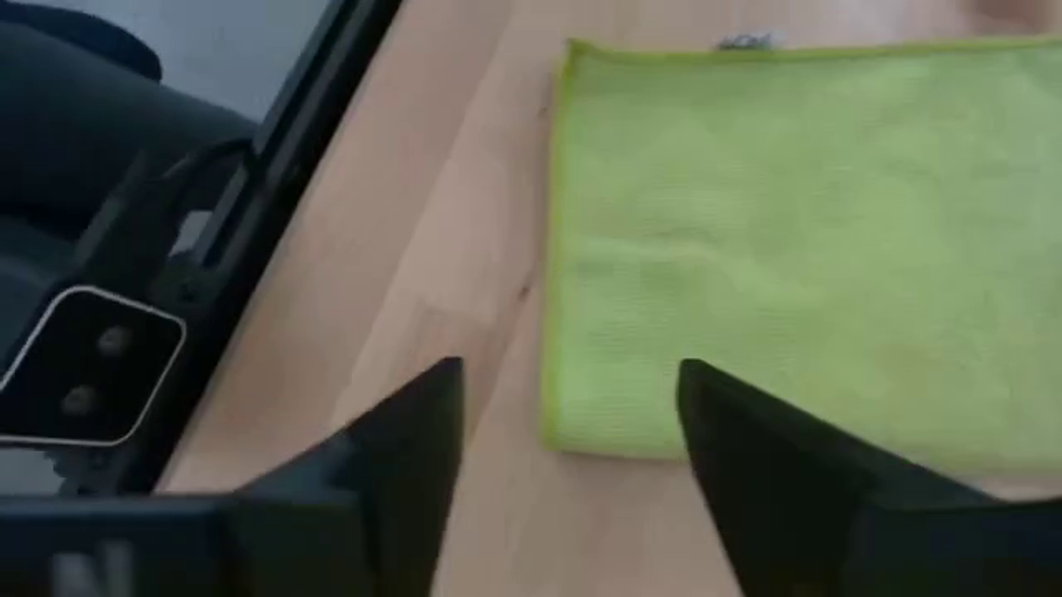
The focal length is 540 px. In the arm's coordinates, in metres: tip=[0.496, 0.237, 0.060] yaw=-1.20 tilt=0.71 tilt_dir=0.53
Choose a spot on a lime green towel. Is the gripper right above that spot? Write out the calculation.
Lime green towel: at (805, 201)
Where the gripper would land: (590, 425)
Error right in the image: about 0.072 m
Error up in the image: about 0.071 m
Image right, in the arm's axes = (cos(yaw), sin(yaw)) = (cos(-1.20), sin(-1.20)) = (0.362, -0.932)
Image up, in the arm's axes = (-sin(yaw), cos(yaw)) = (0.932, 0.362)
Move = error right * image right + error up * image up = 0.072 * (0.362, -0.932) + 0.071 * (0.932, 0.362) = (0.092, -0.041) m
New position = tip + move = (0.496, 0.237) + (0.092, -0.041) = (0.588, 0.196) m
Length of the move = sqrt(0.092^2 + (-0.041)^2) = 0.101 m
Lined up (within 0.02 m)? 0.101 >= 0.02, so no
